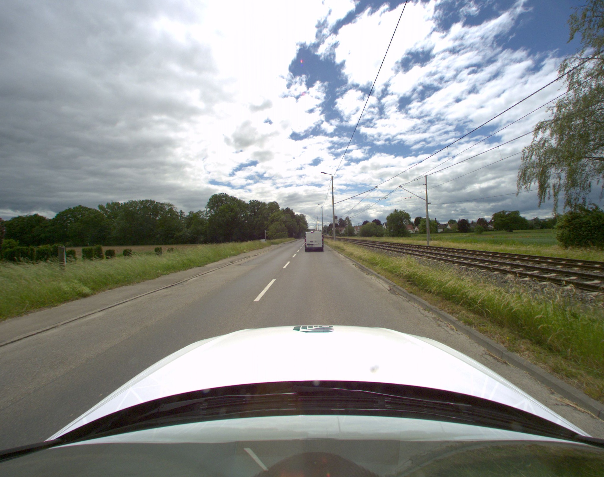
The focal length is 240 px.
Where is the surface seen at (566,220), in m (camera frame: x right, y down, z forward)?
(20.61, -1.39, 18.18)

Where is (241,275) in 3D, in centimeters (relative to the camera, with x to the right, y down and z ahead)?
(-255, 153, 1034)

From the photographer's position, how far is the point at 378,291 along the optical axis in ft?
21.6

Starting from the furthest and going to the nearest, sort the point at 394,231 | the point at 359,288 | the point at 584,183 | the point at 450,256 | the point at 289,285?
1. the point at 394,231
2. the point at 584,183
3. the point at 450,256
4. the point at 289,285
5. the point at 359,288

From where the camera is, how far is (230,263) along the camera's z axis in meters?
15.7

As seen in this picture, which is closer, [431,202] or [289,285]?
[289,285]

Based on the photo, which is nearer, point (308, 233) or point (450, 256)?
point (450, 256)

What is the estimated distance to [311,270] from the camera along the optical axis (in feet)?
35.5

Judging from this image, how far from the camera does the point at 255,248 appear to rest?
2959cm

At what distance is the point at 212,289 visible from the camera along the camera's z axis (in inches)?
301

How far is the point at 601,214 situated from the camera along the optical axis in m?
16.3

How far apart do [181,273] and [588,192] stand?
25.8 metres

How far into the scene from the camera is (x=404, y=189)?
2933cm

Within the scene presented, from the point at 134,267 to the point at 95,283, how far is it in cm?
253

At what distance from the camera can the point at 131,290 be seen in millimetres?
8047

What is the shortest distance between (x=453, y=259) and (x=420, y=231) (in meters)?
40.7

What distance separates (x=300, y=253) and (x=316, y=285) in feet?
46.6

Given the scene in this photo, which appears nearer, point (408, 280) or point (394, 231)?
point (408, 280)

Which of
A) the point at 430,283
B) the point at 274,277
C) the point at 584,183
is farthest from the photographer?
the point at 584,183

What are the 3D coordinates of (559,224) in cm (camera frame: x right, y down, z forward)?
(2094, -116, 1901)

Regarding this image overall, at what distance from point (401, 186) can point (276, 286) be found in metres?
26.5

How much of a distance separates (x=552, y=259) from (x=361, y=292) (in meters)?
12.1

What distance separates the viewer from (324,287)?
7.17 meters
